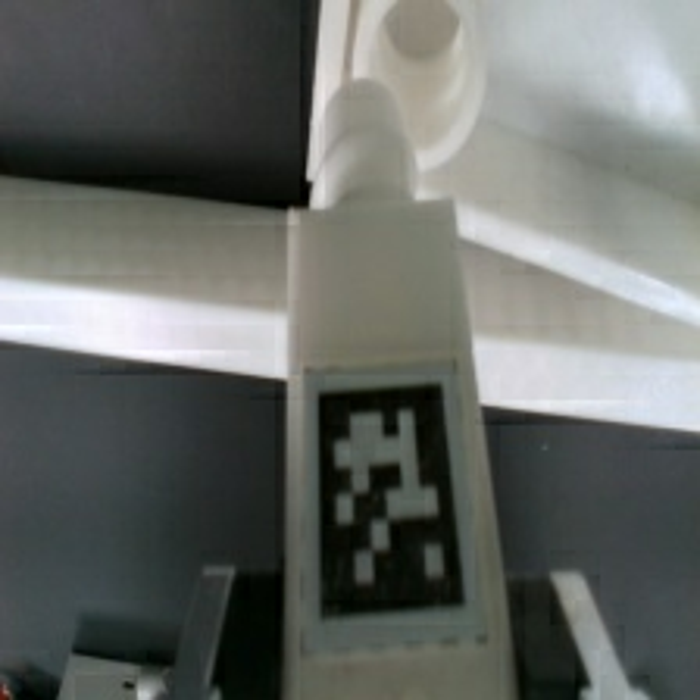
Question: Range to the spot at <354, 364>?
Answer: 8 cm

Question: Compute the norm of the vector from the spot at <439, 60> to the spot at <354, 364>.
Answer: 8 cm

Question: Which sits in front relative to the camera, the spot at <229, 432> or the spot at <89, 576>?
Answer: the spot at <229, 432>

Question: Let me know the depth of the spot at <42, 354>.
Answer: 24 cm

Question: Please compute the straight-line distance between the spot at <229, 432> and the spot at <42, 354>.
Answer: 9 cm

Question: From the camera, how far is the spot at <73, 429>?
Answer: 27 cm

